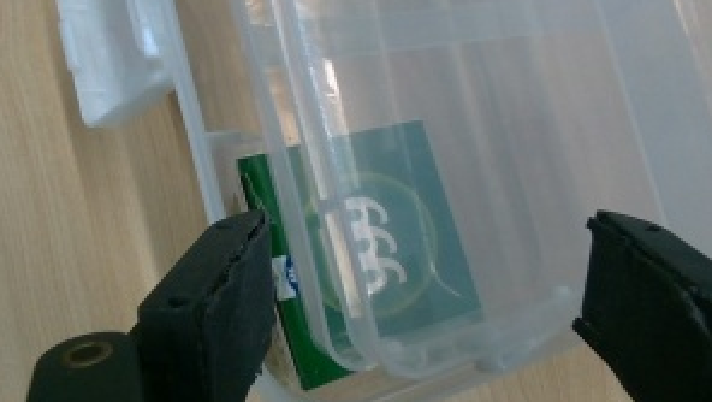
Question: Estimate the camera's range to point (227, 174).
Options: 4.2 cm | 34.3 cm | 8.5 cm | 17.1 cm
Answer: 17.1 cm

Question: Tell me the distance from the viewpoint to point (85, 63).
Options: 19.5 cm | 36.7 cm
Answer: 19.5 cm

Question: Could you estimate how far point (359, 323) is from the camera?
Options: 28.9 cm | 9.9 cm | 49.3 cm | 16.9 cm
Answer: 16.9 cm

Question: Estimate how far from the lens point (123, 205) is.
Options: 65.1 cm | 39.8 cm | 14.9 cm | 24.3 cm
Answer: 24.3 cm

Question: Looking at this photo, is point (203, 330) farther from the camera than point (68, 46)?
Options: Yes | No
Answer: No

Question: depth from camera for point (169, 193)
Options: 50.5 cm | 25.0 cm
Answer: 25.0 cm

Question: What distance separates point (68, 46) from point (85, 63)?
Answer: 1.1 cm

